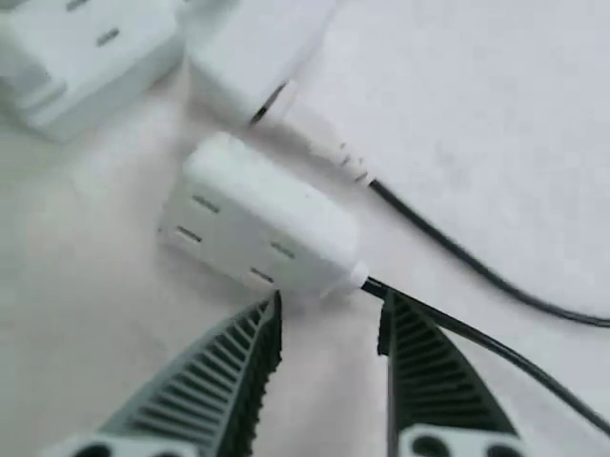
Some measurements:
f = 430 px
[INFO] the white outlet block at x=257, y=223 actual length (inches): 2
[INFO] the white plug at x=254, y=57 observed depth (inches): 4
